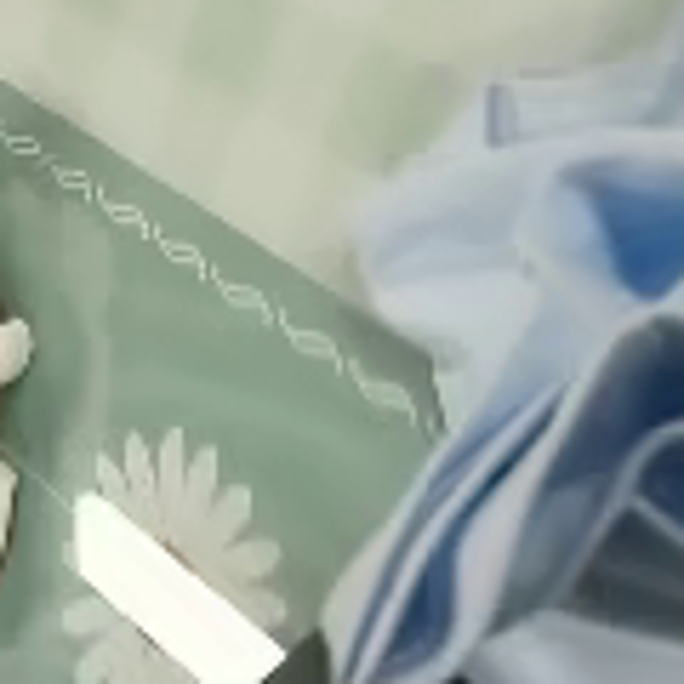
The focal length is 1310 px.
Q1. How far back from the lens is the surface at (396, 447), in cm? Digits only.
A1. 42

Q2. How far does the camera sit from the surface at (82, 213), in cm? Digits only.
A2. 52

Q3. Which one's nearer, the surface at (25, 179) or the surface at (299, 253)?
A3. surface at (299, 253)

Q4. For this photo, is the surface at (567, 19) or the surface at (111, 441) closer to the camera?
A4. surface at (567, 19)

Q5. How far is the surface at (8, 521) located from the surface at (396, 447), in cm? Digits only.
A5. 21

Q6. What is the distance between the camera and the surface at (8, 521), in cm? Digits only.
A6. 55

